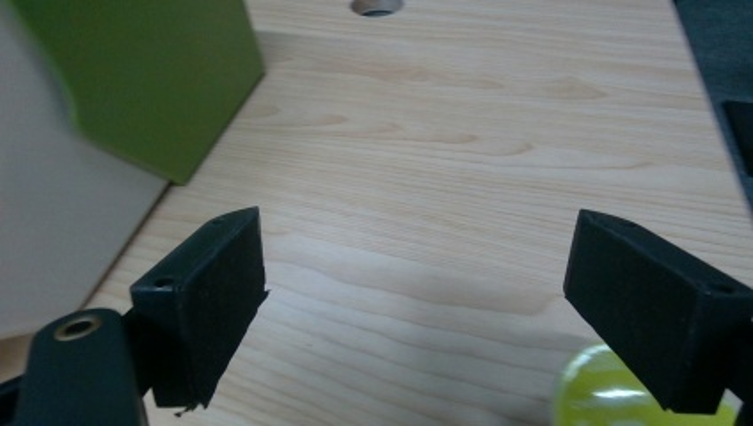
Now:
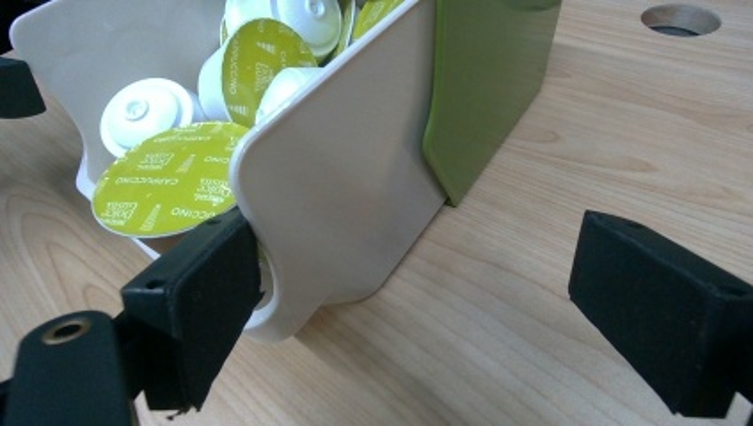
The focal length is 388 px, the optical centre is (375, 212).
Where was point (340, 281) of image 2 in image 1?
[30, 265]
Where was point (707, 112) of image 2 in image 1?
[387, 71]
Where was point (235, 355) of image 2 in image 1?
out of view
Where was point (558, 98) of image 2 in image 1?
[280, 78]
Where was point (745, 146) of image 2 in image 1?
[407, 91]
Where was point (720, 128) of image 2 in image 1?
[393, 81]
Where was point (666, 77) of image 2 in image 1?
[363, 48]
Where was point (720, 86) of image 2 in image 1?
[397, 50]
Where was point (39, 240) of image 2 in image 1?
out of view
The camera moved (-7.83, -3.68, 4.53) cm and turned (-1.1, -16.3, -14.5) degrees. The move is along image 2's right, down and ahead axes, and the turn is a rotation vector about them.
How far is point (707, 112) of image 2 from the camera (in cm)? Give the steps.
Same point in image 1: (387, 71)
Lens distortion: small
With the camera's turn undone = (387, 71) rotated by (1.1, 16.3, 14.5) degrees = (541, 76)
Parallax in x = 541 - 707 = -166 px
Pixels from centre = 541 - 375 = 166 px
Depth = (focal length * move right - pixels from centre * move ahead) / parallax = (388 * (-7.83) - 166 * 4.53) / (-166) = (-3038.04 - 751.98) / (-166) = -3790.02 / (-166) = 22.8 cm
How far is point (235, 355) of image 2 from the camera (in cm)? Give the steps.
Same point in image 1: out of view, so can't triangulate
Depth ≈ 16.7 cm
